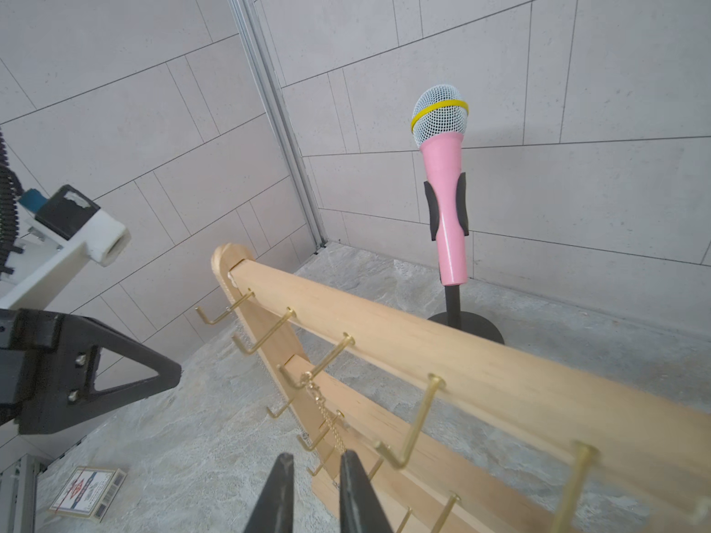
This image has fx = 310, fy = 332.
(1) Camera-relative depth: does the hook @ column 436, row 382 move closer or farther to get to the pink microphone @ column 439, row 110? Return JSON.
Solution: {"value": "farther"}
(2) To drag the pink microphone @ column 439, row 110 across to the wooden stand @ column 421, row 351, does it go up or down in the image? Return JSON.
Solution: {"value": "down"}
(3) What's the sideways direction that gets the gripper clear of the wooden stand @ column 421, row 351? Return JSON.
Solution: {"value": "left"}
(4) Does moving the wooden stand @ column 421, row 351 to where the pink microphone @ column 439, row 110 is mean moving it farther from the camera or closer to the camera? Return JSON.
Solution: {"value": "farther"}
